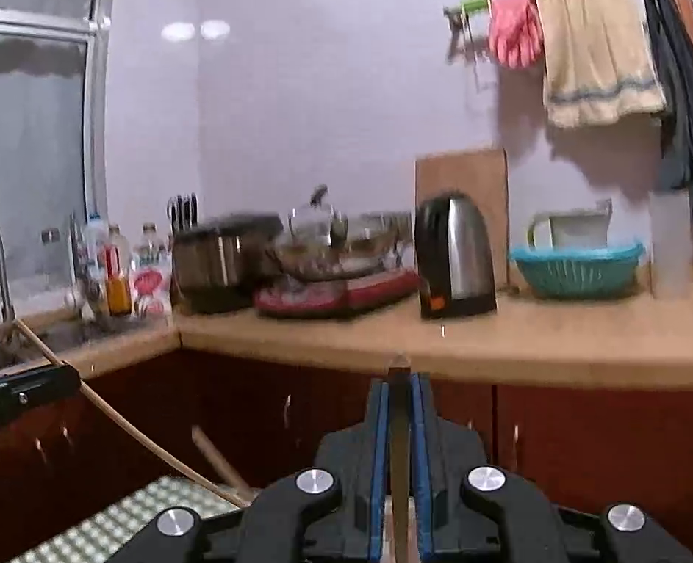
### Camera distance of the spot at pixel column 270, row 183?
Approx. 151 centimeters.

### Camera distance of the spot at pixel column 618, row 62?
Approx. 78 centimeters.

### Camera distance of the spot at pixel column 223, row 154?
Approx. 163 centimeters.

### Camera distance of the spot at pixel column 437, row 109?
Approx. 115 centimeters.

### Camera distance of the spot at pixel column 229, row 71?
Approx. 157 centimeters.

### Camera distance of the spot at pixel column 134, row 6?
Approx. 138 centimeters.

### how far away is the spot at pixel column 175, row 412 from the camera in this shot
Approx. 98 centimeters.

